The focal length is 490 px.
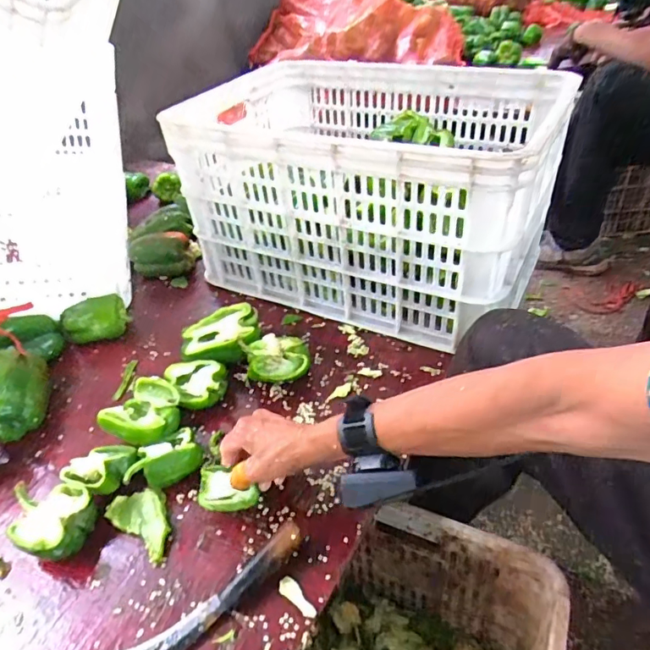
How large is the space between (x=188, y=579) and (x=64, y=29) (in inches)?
36.60

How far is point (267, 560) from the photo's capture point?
0.47 meters

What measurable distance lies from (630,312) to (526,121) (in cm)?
64.1

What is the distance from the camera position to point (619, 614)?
689 mm

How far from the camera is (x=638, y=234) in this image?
4.684 ft

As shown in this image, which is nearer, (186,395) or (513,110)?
(186,395)

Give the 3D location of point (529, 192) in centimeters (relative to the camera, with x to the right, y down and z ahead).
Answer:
(21.4, -13.9, 51.8)

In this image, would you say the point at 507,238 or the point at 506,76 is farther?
the point at 506,76

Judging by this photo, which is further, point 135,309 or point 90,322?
point 135,309

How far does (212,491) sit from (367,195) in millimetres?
384

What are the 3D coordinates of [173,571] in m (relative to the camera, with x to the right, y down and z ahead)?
(-0.150, 0.244, 0.488)

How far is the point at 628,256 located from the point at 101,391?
4.568 feet

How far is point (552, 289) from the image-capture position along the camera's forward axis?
132.5cm

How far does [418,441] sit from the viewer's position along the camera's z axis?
415mm

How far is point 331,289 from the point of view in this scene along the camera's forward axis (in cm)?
75.2

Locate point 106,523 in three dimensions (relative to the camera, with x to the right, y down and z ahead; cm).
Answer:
(-23.6, 21.4, 53.2)

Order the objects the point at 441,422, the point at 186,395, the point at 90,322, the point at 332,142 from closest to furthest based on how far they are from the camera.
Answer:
the point at 441,422, the point at 332,142, the point at 186,395, the point at 90,322

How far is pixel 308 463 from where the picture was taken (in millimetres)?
461

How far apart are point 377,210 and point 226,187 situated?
0.24m

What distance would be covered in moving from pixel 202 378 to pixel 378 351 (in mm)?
245

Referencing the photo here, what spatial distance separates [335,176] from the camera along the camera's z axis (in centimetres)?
60.2

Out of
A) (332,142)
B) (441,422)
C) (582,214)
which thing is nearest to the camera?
(441,422)

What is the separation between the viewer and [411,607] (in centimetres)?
70.6
